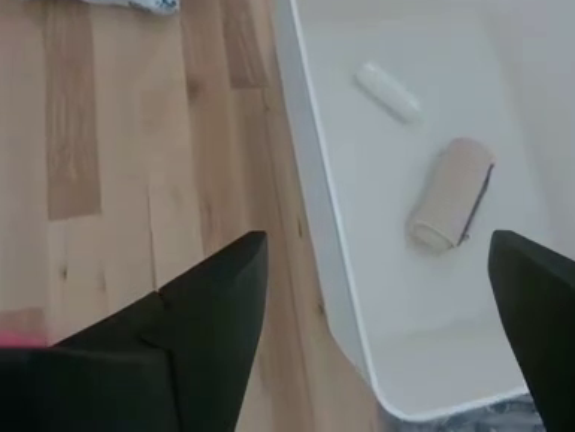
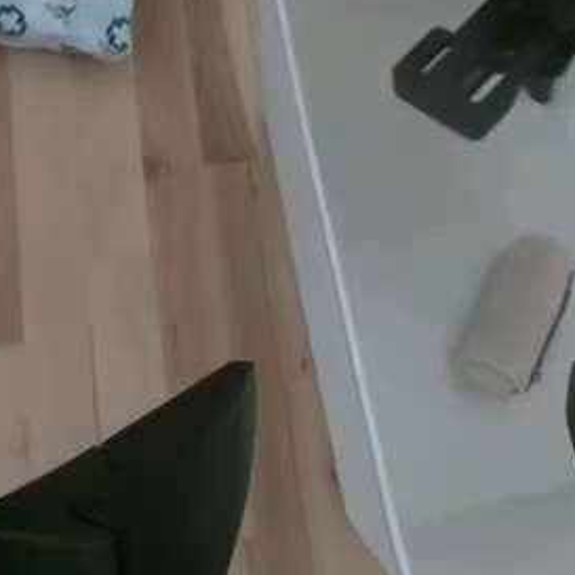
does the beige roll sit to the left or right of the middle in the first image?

right

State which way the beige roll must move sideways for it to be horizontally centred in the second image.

left

